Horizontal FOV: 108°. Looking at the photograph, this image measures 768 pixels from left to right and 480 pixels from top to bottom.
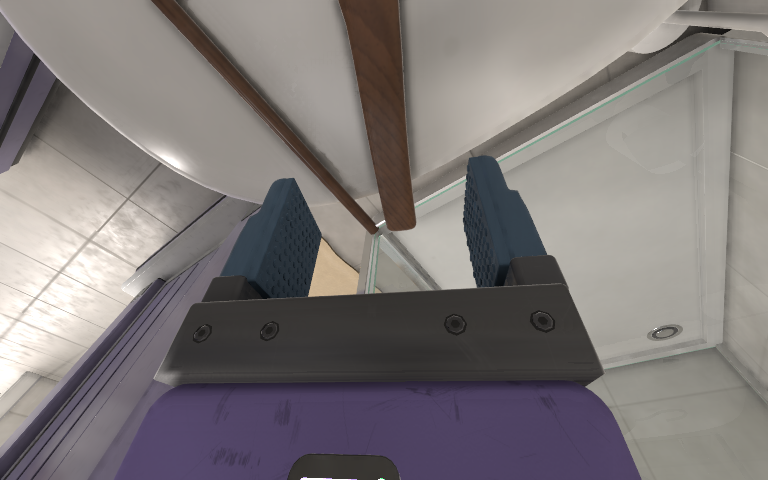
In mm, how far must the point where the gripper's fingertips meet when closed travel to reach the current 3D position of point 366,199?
688

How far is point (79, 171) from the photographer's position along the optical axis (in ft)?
2.616

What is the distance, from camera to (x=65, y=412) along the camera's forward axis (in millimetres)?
501

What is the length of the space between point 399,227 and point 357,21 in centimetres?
15.9

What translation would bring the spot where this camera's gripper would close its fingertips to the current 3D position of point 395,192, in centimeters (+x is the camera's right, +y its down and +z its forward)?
(1.0, -2.3, 11.6)

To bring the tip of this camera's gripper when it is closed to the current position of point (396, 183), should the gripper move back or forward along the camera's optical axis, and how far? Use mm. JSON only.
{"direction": "forward", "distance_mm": 110}

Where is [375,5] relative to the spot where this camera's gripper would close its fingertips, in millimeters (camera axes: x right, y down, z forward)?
(-5, -119, 35)

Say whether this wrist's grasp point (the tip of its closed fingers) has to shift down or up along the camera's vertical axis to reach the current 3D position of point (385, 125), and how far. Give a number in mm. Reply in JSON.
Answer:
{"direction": "up", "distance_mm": 67}

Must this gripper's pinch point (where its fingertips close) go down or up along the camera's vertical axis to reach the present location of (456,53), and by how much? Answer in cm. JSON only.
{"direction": "up", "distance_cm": 10.8}

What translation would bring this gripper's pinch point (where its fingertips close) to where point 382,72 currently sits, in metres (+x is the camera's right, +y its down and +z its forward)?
(-0.001, -0.093, 0.057)

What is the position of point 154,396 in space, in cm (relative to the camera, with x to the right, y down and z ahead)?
(-21.8, 14.9, 26.9)

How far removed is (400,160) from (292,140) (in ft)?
0.284

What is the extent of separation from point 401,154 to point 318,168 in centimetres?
7.1

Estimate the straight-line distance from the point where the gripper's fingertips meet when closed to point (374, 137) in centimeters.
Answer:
10.5

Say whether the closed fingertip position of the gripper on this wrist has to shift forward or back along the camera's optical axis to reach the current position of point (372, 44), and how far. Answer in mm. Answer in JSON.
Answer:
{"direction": "forward", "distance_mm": 47}

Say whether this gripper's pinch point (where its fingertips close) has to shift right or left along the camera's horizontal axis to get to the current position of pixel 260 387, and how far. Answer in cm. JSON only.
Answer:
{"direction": "left", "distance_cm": 2.7}

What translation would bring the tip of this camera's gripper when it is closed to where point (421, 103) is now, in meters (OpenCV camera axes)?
(0.028, -0.084, 0.082)

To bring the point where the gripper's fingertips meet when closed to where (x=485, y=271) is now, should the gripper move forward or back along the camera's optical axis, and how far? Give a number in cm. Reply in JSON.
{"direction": "back", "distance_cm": 3.5}

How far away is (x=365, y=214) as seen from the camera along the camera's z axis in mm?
269

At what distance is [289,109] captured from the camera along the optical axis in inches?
8.60
